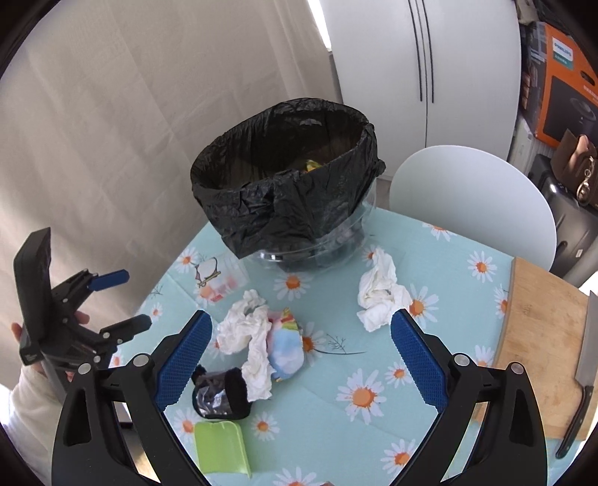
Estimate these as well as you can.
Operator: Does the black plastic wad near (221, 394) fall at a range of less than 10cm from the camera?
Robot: no
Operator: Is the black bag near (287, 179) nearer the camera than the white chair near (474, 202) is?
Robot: yes
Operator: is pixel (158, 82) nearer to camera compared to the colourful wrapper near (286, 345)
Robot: no
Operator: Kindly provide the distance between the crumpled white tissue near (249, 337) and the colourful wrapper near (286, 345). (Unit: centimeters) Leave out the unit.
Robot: 4.8
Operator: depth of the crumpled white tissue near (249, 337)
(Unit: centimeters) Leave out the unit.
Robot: 26.6
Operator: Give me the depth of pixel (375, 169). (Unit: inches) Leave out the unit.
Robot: 8.6
